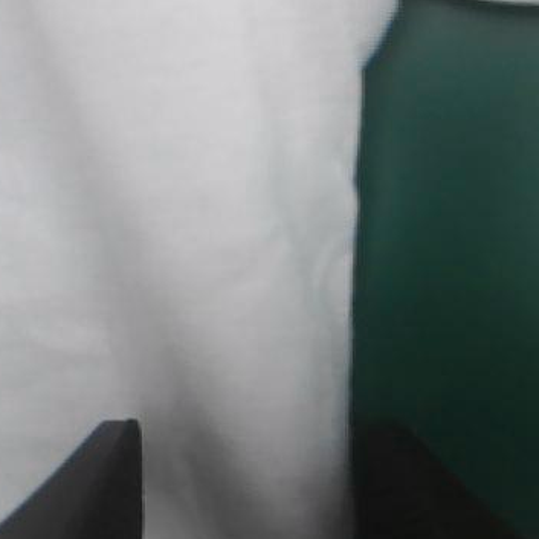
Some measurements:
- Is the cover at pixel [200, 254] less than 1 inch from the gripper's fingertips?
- nope
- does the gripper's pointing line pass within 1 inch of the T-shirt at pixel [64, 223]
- nope
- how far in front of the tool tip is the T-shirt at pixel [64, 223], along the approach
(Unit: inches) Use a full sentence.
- Moving straight along its axis, the tool tip reaches the level of the T-shirt at pixel [64, 223] after 0.8 inches.
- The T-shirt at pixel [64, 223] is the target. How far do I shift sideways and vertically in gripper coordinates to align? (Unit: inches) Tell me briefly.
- It's 1.3 inches to the left and 1.4 inches up.
